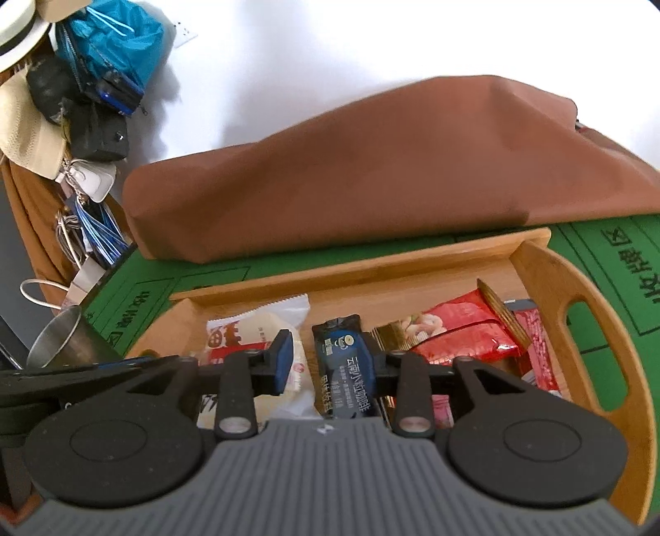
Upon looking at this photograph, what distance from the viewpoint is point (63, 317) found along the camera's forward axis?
9.13 inches

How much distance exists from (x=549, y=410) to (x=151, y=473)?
3.27 inches

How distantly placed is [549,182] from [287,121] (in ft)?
2.21

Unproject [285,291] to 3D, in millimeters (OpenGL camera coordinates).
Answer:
(-36, -25, -272)

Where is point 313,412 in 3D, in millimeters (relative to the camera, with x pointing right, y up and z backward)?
(-7, -83, -156)

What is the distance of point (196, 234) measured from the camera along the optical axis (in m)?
0.38

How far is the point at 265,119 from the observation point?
2.497 ft

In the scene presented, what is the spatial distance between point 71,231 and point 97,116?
1.187 feet

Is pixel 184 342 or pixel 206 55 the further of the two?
pixel 206 55

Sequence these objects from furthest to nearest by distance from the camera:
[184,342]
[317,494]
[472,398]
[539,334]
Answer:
[184,342], [539,334], [472,398], [317,494]

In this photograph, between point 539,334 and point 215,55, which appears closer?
point 539,334

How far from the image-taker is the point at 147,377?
0.240ft

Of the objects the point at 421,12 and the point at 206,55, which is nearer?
the point at 421,12

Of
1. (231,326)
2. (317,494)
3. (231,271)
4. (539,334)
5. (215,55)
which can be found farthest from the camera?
(215,55)

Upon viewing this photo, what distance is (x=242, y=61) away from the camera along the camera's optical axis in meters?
0.66

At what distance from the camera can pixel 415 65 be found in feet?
1.97

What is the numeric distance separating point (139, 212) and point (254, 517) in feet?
1.44

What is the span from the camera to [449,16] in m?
0.50

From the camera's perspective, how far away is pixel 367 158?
0.34m

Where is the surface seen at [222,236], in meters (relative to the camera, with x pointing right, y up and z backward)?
(-0.129, 0.034, -0.373)

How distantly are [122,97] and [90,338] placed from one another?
1.934 feet

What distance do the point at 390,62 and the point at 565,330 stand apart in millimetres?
693

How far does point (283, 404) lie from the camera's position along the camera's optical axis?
0.16 meters
